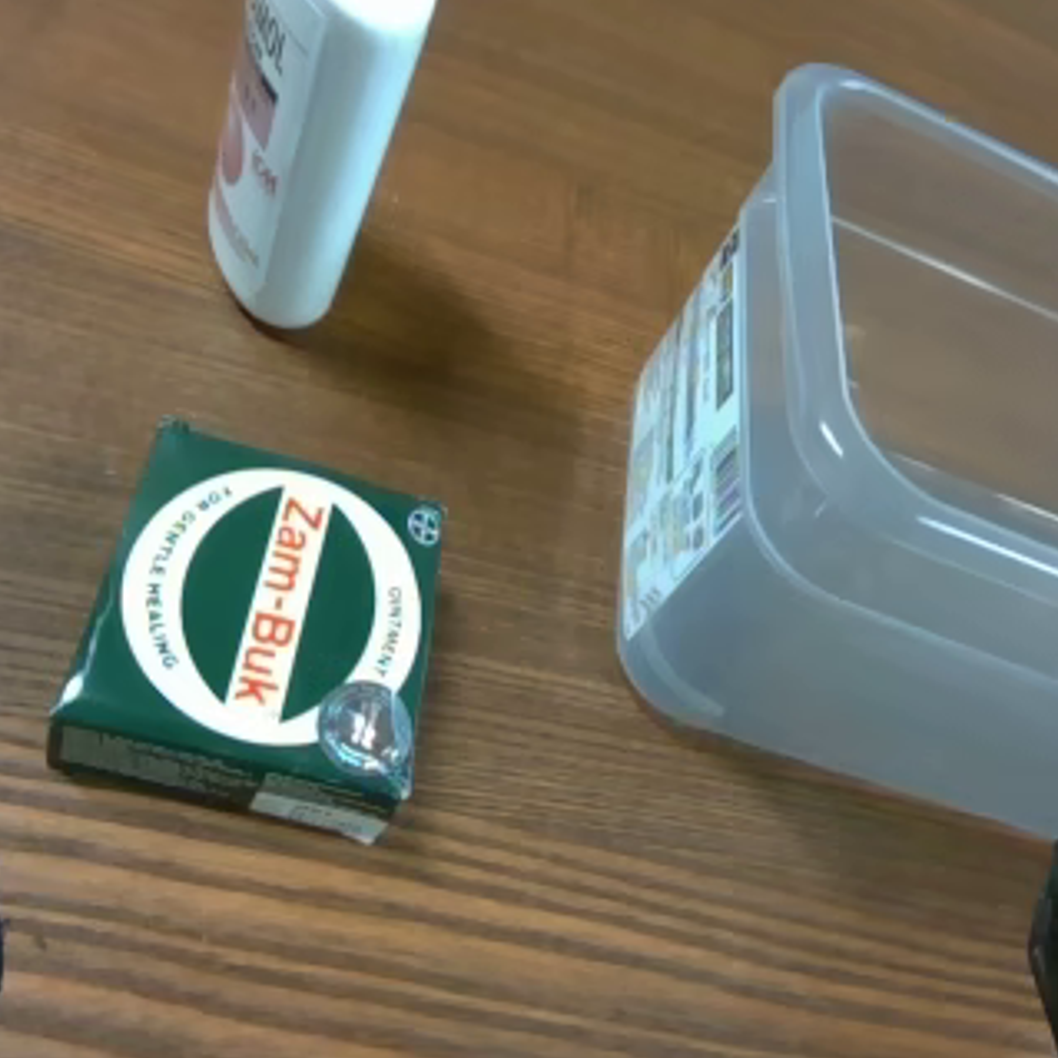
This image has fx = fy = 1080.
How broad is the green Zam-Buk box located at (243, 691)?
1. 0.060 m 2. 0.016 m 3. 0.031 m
1. 0.060 m

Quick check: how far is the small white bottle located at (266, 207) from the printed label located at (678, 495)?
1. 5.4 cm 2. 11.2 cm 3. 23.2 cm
2. 11.2 cm

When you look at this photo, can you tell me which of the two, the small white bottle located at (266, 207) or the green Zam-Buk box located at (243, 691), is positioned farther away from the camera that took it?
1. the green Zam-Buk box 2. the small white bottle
2. the small white bottle

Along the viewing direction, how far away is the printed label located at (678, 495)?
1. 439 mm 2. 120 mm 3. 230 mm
3. 230 mm

